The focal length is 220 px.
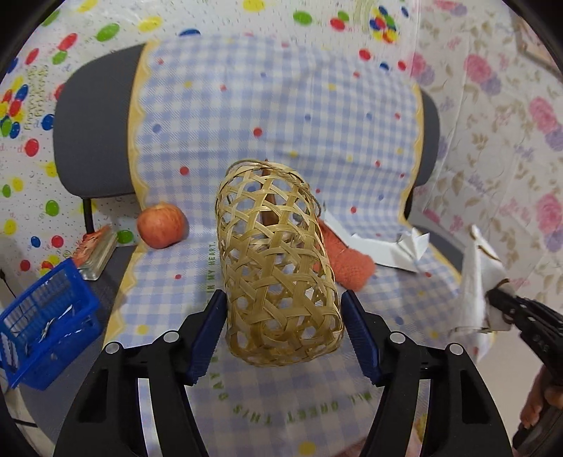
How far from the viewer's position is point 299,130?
1.059 ft

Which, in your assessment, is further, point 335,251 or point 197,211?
point 197,211

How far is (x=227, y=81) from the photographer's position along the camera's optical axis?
25.2 cm

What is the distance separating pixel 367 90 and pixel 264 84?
0.674 feet

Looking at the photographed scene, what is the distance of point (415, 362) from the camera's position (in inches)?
2.13

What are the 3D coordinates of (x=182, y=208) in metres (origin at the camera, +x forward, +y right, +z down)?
(0.339, -0.171, -0.053)

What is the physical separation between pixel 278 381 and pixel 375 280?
0.20m

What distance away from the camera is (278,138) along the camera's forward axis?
0.32 metres

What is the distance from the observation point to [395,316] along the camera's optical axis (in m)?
0.24

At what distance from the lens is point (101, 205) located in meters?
0.36

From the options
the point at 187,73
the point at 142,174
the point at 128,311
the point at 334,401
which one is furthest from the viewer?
the point at 142,174

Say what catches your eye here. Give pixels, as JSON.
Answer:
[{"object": "woven bamboo basket", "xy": [278, 267]}]

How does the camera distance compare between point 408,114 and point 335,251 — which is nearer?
point 335,251

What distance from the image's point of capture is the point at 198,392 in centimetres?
15.0

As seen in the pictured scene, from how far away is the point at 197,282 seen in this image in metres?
0.26

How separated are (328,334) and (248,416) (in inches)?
4.82

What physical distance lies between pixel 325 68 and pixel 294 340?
405 millimetres

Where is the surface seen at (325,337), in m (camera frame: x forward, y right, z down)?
(0.097, 0.021, 0.048)
